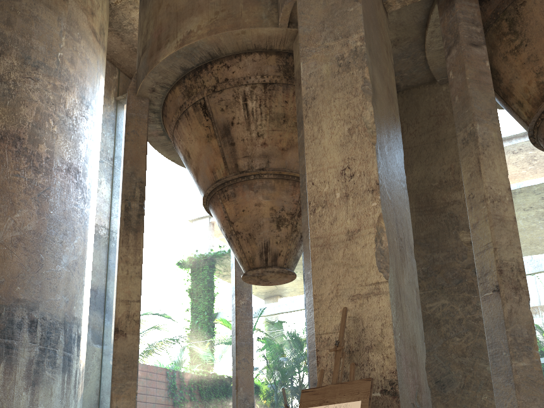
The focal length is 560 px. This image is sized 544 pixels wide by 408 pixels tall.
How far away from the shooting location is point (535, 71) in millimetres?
6756

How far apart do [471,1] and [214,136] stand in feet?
11.8

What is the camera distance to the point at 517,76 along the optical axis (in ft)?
23.0

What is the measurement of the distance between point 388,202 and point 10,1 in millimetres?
9066

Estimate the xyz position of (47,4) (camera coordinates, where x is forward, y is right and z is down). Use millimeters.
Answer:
(11312, -4329, -3779)

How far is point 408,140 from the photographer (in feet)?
28.2

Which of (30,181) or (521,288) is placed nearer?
(521,288)

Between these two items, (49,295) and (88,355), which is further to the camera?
(88,355)

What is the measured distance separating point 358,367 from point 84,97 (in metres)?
9.46

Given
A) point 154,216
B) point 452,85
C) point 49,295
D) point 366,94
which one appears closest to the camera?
point 366,94

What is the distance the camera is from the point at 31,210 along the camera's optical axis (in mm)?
9530

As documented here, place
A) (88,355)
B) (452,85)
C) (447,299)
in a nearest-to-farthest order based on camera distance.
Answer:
(452,85)
(447,299)
(88,355)

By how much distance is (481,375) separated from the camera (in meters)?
7.05

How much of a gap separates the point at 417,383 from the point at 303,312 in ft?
62.6

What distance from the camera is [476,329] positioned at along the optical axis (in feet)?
23.5

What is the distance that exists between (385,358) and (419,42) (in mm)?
5370

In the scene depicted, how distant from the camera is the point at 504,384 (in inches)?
192

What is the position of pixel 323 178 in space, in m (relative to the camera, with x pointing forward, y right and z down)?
(4.81, 0.43, -0.21)

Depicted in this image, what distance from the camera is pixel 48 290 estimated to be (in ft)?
30.7

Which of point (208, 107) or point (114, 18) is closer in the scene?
point (208, 107)

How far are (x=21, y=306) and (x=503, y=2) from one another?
8.03 metres

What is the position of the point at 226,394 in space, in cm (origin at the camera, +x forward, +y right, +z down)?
(3806, -324, 1347)

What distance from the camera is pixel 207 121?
816 centimetres
